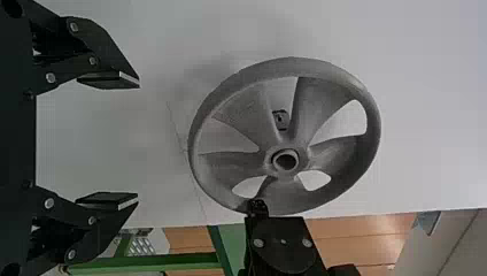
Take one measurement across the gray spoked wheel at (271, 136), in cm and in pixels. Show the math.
Physical size ≈ 25.6 cm
Edges: (190, 136), (379, 136)
Apparent size = 379 - 190 = 189 px
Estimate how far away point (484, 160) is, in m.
0.502
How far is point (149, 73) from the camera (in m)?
0.416
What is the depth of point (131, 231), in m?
1.186
